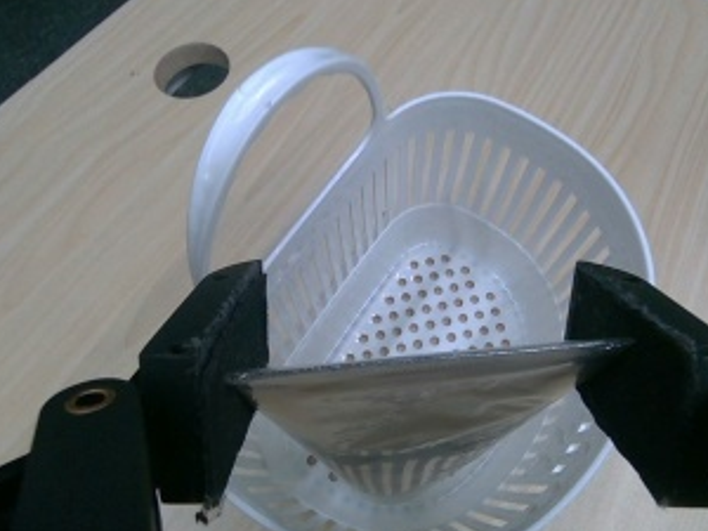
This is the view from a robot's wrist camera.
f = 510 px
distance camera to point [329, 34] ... 13.7 inches
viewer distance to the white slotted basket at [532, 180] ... 8.1 inches
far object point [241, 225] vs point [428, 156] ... point [241, 225]
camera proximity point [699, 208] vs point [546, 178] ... point [546, 178]
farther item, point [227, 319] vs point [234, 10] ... point [234, 10]
